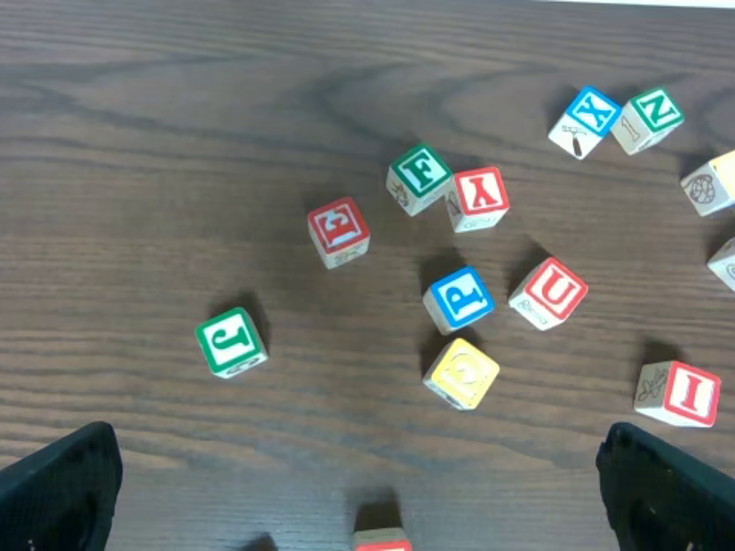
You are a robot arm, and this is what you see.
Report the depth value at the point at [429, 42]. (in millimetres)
382 mm
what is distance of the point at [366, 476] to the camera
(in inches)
11.6 in
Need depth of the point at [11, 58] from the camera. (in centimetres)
35.7 cm
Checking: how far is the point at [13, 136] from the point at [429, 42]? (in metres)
0.310 m
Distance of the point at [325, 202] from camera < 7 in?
no
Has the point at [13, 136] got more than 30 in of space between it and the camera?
no
